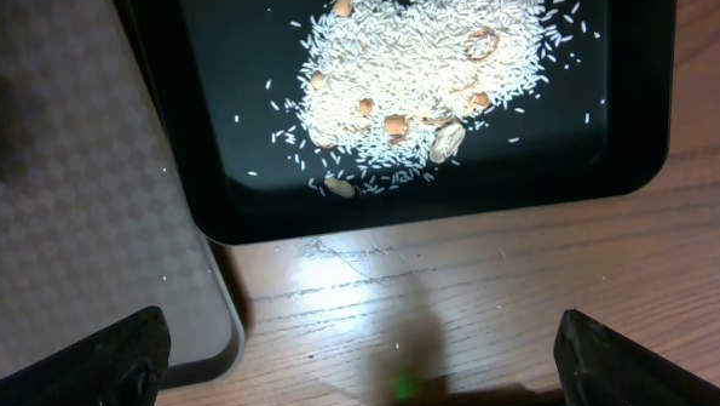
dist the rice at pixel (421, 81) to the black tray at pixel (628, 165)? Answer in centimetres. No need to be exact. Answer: 13
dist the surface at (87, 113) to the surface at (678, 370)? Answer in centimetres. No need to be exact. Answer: 32
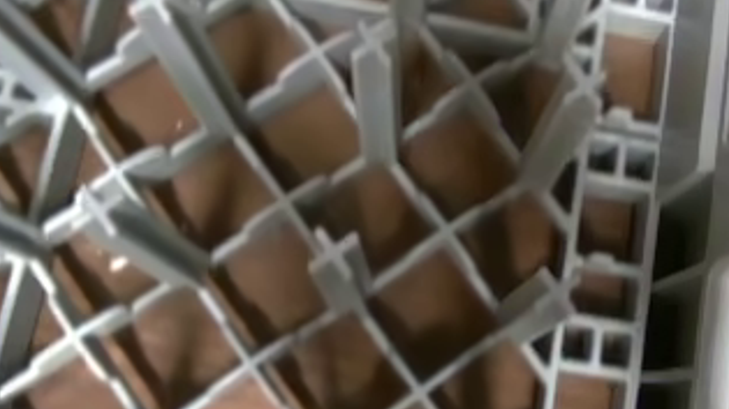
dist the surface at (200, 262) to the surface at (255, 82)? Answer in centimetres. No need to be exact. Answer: 7
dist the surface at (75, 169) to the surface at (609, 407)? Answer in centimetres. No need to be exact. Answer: 20
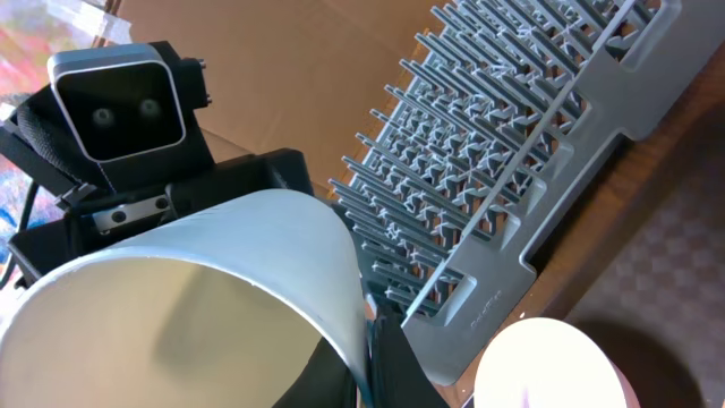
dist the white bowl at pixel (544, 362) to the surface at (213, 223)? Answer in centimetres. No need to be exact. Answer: 30
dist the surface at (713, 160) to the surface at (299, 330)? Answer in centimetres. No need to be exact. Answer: 33
